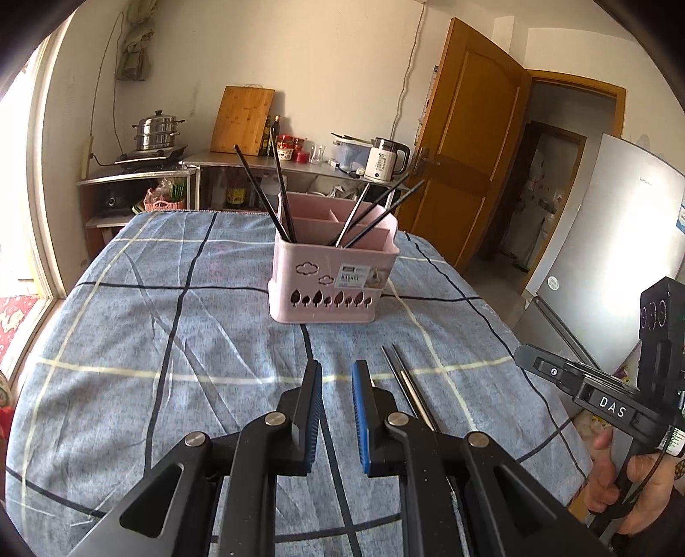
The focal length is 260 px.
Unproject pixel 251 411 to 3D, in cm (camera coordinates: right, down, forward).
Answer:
(-8.2, 10.3, 22.0)

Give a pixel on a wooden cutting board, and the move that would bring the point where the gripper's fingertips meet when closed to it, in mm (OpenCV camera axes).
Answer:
[242, 119], offset (-564, -1090, 1067)

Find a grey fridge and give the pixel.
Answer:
[612,249]

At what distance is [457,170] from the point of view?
140.2 cm

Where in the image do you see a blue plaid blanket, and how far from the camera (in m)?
(180, 324), 0.276 m

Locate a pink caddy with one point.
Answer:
(333,275)

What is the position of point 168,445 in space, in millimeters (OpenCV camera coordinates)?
(-148, 125, 165)

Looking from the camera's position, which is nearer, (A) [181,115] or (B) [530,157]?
(A) [181,115]

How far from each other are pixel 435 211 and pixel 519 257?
106.17 inches

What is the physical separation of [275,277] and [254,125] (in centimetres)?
139.8

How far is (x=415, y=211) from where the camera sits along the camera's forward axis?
1.535 m

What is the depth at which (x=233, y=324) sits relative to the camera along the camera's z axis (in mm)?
299

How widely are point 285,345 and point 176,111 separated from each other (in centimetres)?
170.7

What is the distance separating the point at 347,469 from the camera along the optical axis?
0.196 meters

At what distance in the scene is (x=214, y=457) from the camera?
6.1 centimetres

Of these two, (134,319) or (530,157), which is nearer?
(134,319)

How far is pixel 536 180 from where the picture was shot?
100.48 inches

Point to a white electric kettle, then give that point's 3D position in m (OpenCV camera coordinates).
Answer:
[383, 160], at (0.224, -0.712, 1.199)

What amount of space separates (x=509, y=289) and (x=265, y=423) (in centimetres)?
313.7

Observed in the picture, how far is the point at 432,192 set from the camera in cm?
147.3

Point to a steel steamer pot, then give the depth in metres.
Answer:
[156, 132], 0.887 metres

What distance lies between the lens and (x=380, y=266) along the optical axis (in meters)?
0.317
